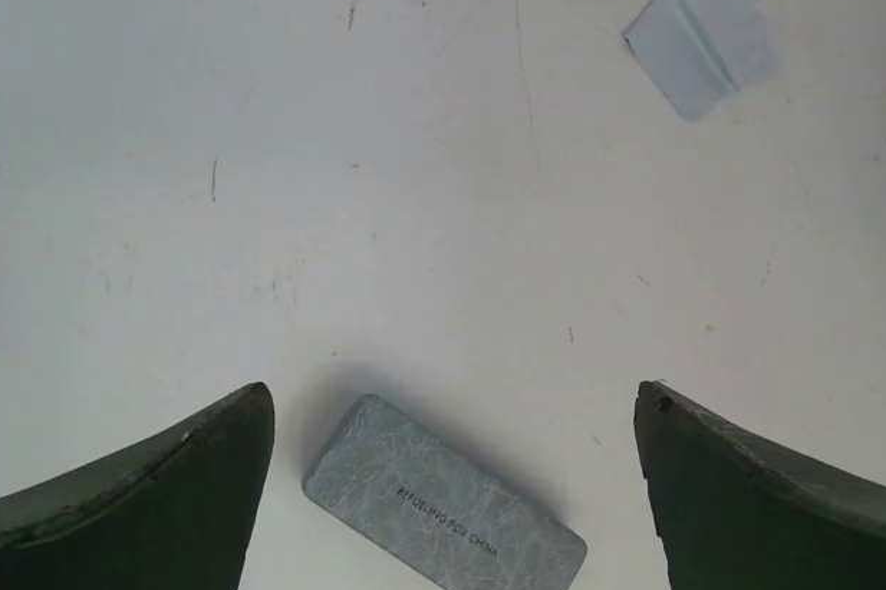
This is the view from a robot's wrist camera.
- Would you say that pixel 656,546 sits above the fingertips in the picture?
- No.
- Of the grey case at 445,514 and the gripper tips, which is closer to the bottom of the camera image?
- The grey case at 445,514.
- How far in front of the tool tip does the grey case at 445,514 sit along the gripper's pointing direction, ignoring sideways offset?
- Roughly 5.4 centimeters.
